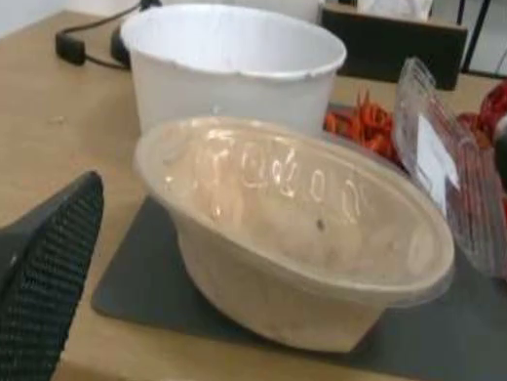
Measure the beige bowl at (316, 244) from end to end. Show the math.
Physical size ≈ 15.2 cm
Endpoints: (160, 201), (450, 281)
Size in the image = √((450 - 160)² + (281 - 201)²) = 301 px
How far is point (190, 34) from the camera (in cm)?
54.0
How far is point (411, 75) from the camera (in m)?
0.440
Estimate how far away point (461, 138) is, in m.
0.463
